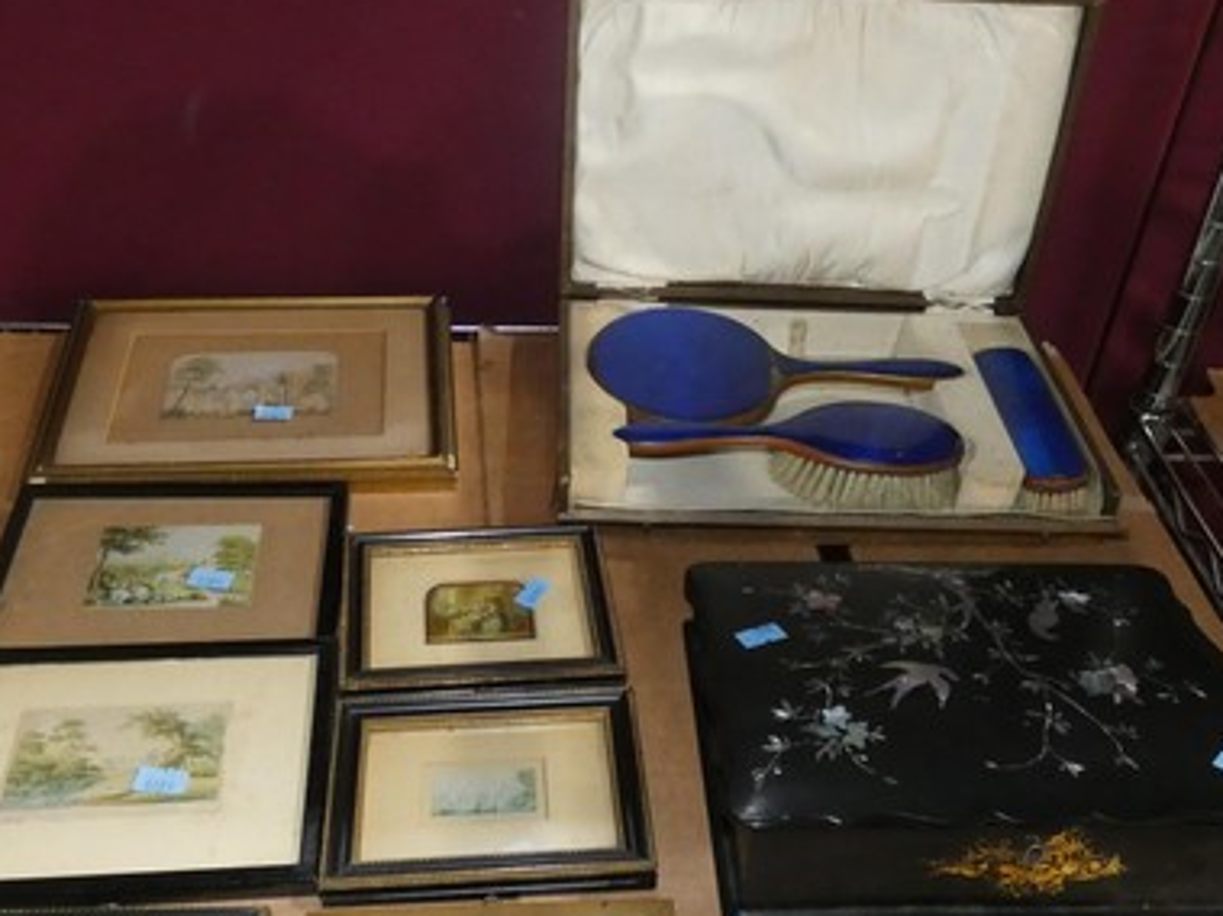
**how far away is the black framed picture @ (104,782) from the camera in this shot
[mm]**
About 1084 mm.

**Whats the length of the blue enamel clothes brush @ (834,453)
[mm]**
About 192 mm.

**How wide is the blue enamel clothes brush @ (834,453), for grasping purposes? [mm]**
About 60 mm.

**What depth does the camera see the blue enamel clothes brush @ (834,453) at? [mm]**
About 1208 mm.

